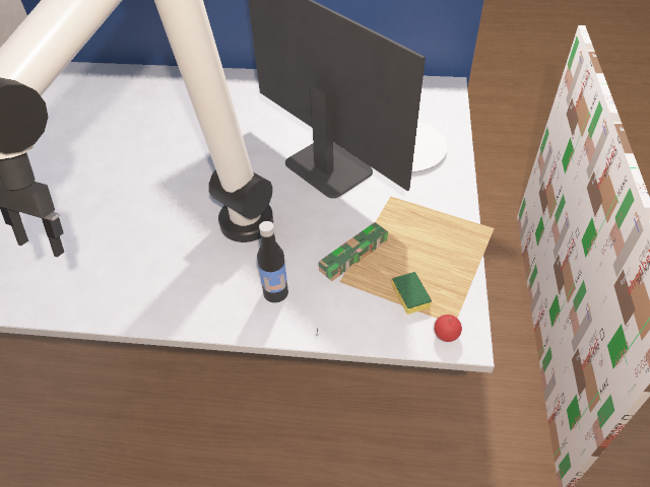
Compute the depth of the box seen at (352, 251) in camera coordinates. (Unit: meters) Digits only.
1.42

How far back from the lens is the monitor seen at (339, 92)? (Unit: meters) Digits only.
1.45

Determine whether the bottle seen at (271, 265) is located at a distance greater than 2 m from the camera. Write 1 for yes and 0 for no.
0

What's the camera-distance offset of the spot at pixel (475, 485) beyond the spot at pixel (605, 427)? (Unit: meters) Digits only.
0.32

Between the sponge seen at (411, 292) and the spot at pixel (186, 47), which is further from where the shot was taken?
sponge seen at (411, 292)

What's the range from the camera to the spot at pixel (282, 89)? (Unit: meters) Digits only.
1.64

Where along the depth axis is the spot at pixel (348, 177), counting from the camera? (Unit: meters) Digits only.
1.64

